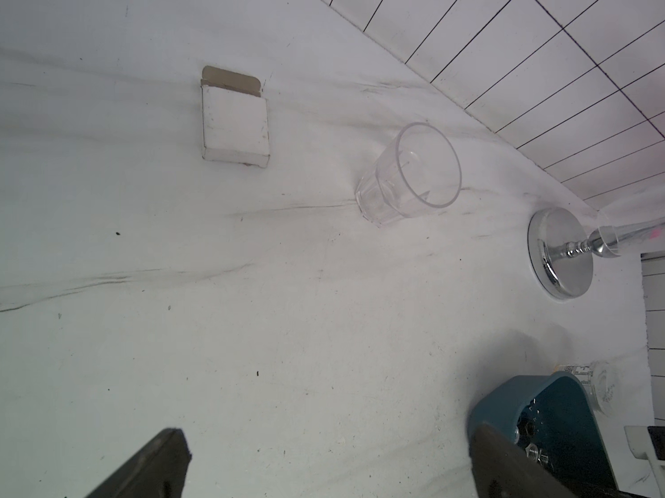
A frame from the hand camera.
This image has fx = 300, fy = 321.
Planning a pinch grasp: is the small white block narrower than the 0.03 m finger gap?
No
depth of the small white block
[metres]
Estimated at 0.288 m.
